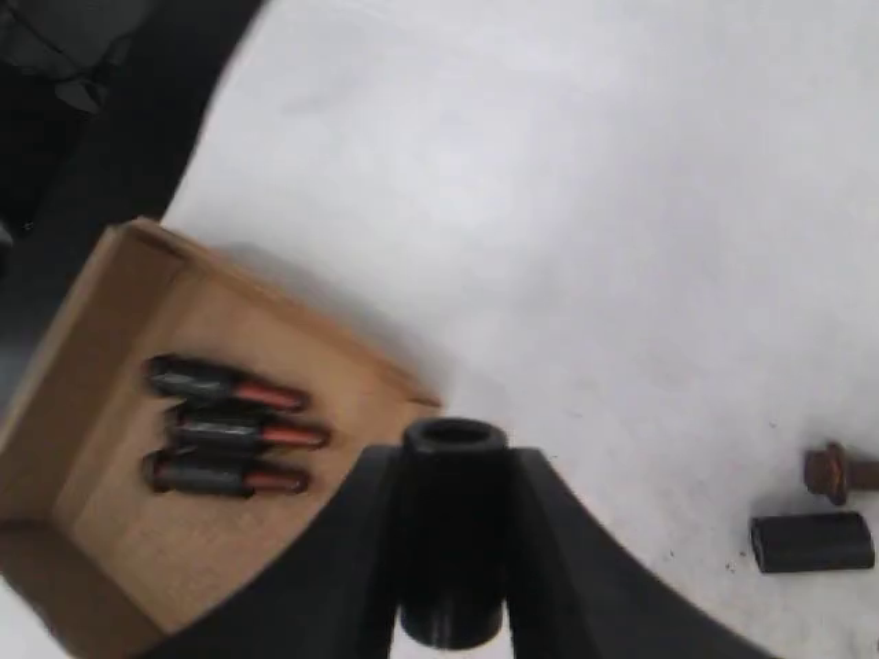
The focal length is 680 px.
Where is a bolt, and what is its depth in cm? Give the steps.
Pixel: (831, 474)
Opposite edges: (829, 500), (848, 459)
Span in pixels = √((848 - 829)² + (500 - 459)²) = 45 px
Real span ≈ 1.7 cm
Depth = focal length · real span / span in pixels = 680 · 1.7 / 45 = 25.7 cm
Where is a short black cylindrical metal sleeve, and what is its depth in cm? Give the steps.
Pixel: (794, 542)
Opposite edges: (811, 515), (813, 570)
Span in pixels = √((813 - 811)² + (570 - 515)²) = 55 px
Real span ≈ 2.0 cm
Depth = focal length · real span / span in pixels = 680 · 2.0 / 55 = 24.7 cm
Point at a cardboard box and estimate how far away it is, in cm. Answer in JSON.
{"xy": [120, 563], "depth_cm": 32.9}
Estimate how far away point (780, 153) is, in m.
0.300
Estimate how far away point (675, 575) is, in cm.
27.1
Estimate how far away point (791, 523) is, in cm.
26.0
